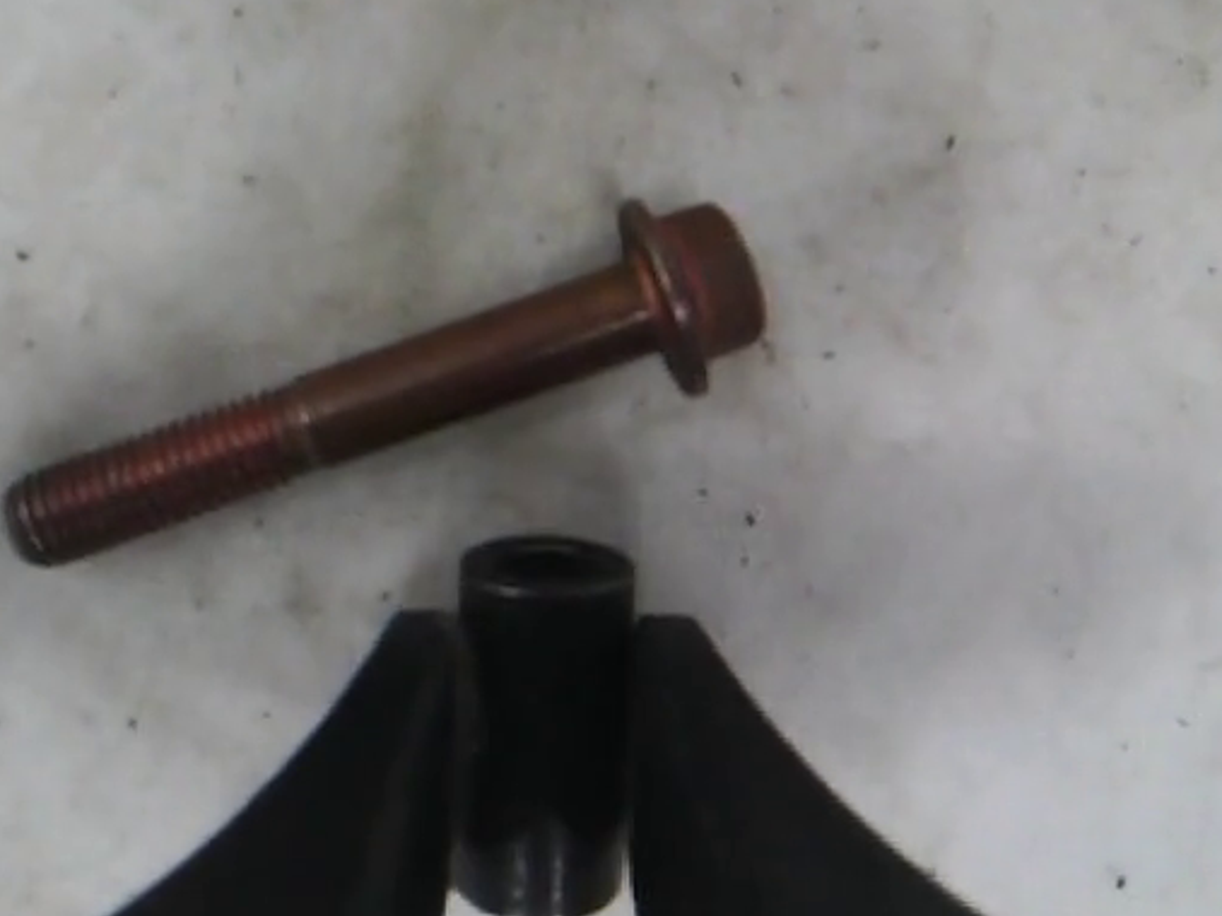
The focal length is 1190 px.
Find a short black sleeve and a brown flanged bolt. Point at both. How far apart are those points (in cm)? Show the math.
Short black sleeve: pixel (543, 779), depth ≈ 10.7 cm
Brown flanged bolt: pixel (401, 379), depth ≈ 11.3 cm
Difference across the image ≈ 3.8 cm
Depth difference = 11.3 - 10.7 = 0.6 cm
Total distance = √(difference across the image² + depth difference²) = √(3.8² + 0.6²) = 3.8 cm
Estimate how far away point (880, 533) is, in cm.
13.6
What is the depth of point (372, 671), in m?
0.10
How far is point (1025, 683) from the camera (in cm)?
14.3
